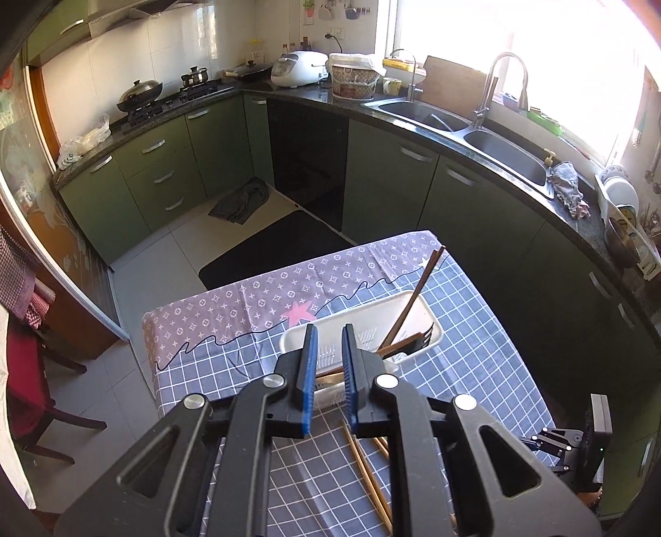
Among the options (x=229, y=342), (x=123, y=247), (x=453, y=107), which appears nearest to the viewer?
(x=229, y=342)

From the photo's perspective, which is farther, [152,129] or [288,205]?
[288,205]

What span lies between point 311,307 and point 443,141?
27.26 inches

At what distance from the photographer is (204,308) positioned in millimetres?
406

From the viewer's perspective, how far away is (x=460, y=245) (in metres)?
0.856

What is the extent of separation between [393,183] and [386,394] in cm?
97.7

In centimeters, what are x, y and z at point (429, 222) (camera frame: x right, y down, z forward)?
(39.0, -18.7, 91.9)

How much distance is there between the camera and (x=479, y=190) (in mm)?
673

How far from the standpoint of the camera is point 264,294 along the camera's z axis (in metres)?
0.427

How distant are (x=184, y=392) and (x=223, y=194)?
67.92 inches

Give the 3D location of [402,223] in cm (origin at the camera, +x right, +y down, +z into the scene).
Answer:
(31.5, -19.9, 103.4)

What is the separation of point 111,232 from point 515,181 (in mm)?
2014

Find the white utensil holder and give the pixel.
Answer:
[364,326]

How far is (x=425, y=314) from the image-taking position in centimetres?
23.3

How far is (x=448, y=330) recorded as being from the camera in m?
0.389

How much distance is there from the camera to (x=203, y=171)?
57.39 inches

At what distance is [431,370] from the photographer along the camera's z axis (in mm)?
347

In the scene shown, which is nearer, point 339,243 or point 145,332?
point 145,332
